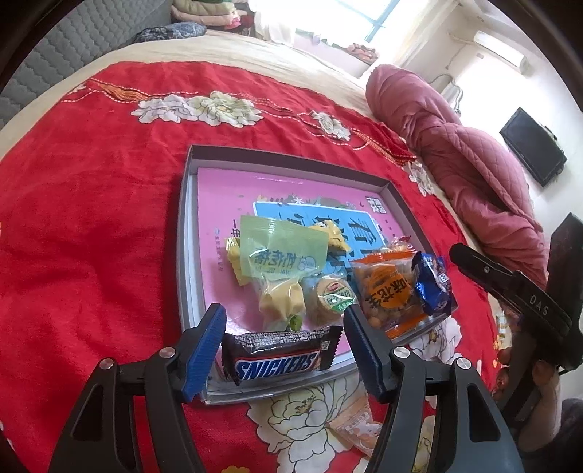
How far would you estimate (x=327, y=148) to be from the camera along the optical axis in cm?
34.7

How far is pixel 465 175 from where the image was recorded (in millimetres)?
537

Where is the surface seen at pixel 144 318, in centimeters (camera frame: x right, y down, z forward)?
(-9.7, 4.7, 12.6)

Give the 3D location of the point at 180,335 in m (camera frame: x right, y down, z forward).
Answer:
(-0.072, 0.058, 0.132)

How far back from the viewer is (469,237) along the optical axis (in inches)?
19.27

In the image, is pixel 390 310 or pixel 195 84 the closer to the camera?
pixel 390 310

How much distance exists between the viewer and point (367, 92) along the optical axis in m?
0.646

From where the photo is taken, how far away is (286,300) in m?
0.145

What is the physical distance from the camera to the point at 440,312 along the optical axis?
0.197 m

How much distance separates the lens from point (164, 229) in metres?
0.165

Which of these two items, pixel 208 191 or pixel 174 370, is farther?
pixel 208 191

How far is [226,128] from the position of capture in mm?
276

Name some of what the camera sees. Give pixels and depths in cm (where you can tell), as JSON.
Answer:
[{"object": "orange peanut packet", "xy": [388, 291], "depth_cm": 18.6}, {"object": "loose pale snack packet", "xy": [355, 426], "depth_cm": 13.1}, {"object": "dark television", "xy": [534, 146]}, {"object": "red blanket", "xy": [84, 218]}, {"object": "grey tray", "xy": [184, 233]}, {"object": "green packet", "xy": [281, 251], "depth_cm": 15.7}]

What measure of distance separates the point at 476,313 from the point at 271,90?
1.985 feet

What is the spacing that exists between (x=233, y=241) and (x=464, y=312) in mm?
352

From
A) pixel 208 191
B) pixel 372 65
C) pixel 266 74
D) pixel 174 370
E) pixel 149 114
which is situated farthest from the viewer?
pixel 372 65

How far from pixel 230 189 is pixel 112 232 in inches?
4.92

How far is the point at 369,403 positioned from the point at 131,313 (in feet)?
0.661
